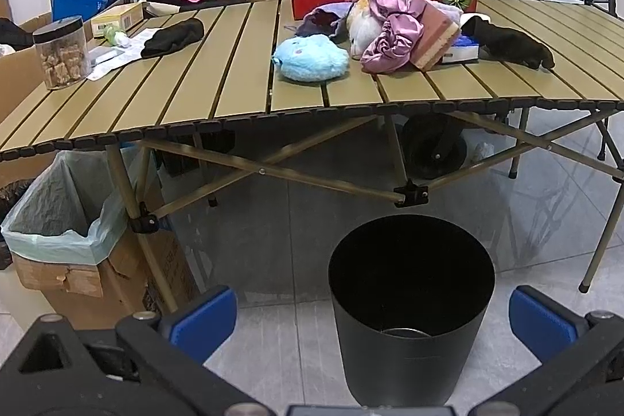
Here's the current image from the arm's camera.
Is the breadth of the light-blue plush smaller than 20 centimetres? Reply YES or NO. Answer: YES
